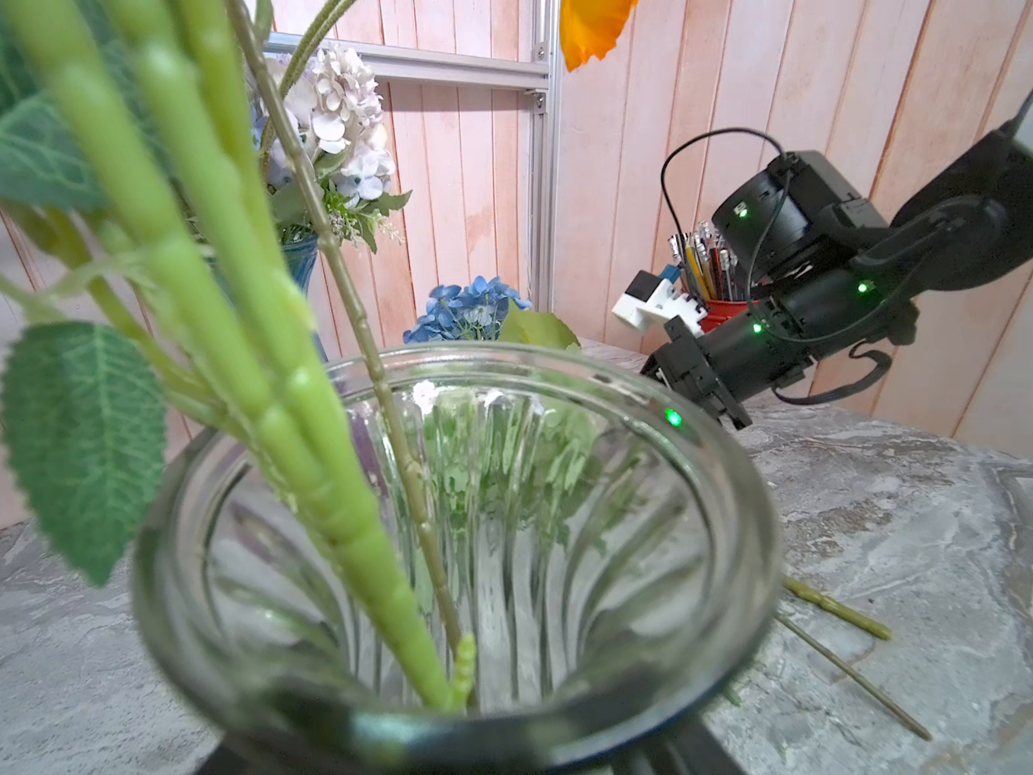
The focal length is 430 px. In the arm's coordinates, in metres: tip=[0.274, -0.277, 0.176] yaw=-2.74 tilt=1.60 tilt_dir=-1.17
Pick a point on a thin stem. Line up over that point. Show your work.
Thin stem: pixel (910, 722)
Going straight down, the gripper lands: below the picture
Error right in the picture ≈ 0.217 m
Error up in the picture ≈ 0.069 m
Picture right, in the arm's axes = (cos(yaw), sin(yaw)) = (cos(-2.74), sin(-2.74)) = (-0.920, -0.391)
Picture up, in the arm's axes = (-sin(yaw), cos(yaw)) = (0.391, -0.920)
Move = error right × picture right + error up × picture up = 0.217 × (-0.920, -0.391) + 0.069 × (0.391, -0.920) = (-0.173, -0.148) m
New position = tip + move = (0.274, -0.277) + (-0.173, -0.148) = (0.101, -0.425) m
Distance to move = √((-0.173)² + (-0.148)²) = 0.228 m
Lined up already (within 0.02 m)? 0.228 ≥ 0.02, so no
